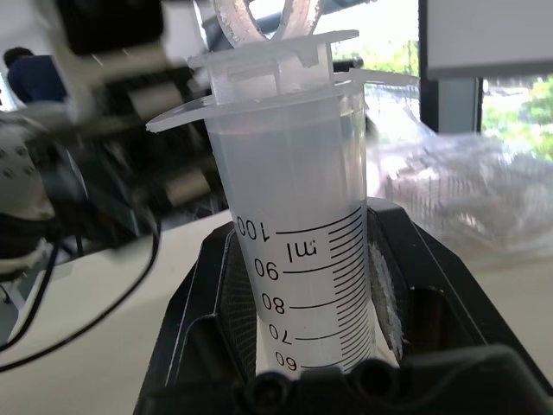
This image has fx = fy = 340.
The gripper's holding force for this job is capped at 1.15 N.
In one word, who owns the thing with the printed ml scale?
Unknown.
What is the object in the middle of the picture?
It is a large translucent plastic syringe with black markings.
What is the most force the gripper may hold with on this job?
The gripper may hold with at most 1.15 N.
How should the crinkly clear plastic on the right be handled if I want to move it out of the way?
Pinch a loose fold and lift gently.
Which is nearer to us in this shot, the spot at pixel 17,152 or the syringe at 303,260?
the syringe at 303,260
